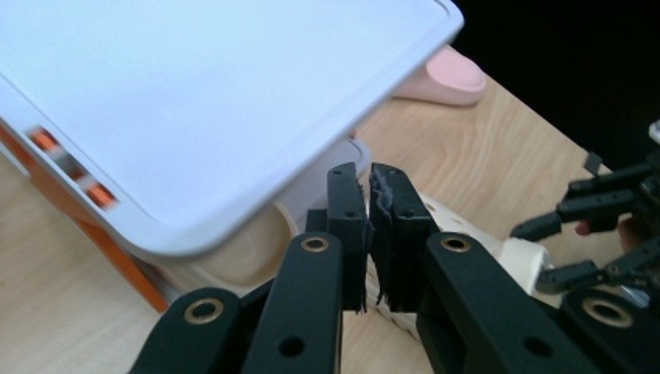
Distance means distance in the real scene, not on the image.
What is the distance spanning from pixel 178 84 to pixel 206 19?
43 millimetres

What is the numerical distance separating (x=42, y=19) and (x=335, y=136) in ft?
0.40

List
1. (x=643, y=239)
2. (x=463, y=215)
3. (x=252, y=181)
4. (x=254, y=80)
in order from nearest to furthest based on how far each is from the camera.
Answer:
(x=252, y=181), (x=254, y=80), (x=643, y=239), (x=463, y=215)

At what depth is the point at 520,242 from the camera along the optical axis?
0.24 meters

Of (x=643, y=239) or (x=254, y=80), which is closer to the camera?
(x=254, y=80)

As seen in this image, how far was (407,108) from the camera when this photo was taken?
0.43 meters

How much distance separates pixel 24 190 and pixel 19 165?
0.062 feet

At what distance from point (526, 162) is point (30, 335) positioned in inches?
20.47

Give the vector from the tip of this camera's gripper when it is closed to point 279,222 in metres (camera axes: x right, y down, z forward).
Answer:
(-0.045, 0.017, 0.123)

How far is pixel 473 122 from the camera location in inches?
17.85

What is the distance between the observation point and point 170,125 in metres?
0.12

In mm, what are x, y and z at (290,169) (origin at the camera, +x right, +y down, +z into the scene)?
(-15, -7, 127)

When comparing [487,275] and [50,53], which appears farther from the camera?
[50,53]

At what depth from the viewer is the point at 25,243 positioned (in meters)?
0.24

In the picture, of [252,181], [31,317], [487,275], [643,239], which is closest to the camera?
[487,275]

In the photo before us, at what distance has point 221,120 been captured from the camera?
0.429 ft

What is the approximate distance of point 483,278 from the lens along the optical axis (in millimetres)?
61

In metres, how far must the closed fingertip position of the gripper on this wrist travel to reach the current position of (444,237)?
0.04

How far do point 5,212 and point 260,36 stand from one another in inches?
9.36

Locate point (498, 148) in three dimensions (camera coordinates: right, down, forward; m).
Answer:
(0.221, -0.050, 0.440)

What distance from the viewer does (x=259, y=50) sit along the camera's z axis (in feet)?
0.51

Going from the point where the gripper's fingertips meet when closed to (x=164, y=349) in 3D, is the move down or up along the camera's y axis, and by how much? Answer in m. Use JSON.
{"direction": "down", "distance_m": 0.017}

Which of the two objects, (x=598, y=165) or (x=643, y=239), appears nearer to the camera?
(x=643, y=239)

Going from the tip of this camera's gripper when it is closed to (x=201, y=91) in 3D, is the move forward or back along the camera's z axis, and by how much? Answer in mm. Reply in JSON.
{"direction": "forward", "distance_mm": 21}

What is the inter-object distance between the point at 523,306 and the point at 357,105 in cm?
11.7

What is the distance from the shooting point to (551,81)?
61.9cm

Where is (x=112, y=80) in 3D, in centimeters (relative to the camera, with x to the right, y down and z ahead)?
(-8.1, -4.0, 12.5)
